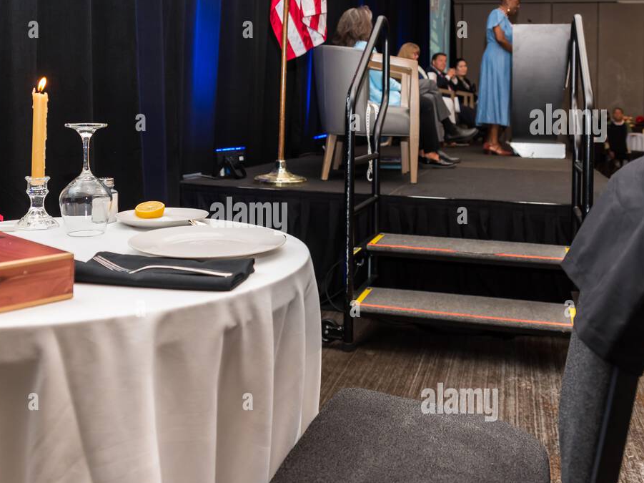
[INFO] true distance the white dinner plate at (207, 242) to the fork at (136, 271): 0.22 metres
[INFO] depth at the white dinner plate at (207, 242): 1.65 metres
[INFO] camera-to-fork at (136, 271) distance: 1.45 metres
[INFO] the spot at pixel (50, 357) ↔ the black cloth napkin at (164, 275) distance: 0.23 metres
